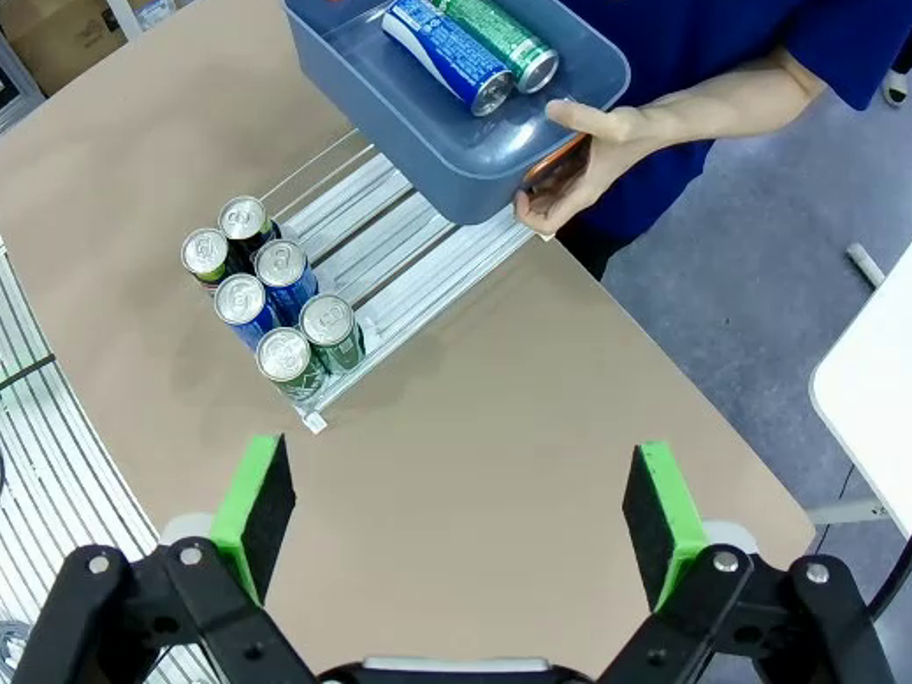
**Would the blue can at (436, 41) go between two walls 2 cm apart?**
No

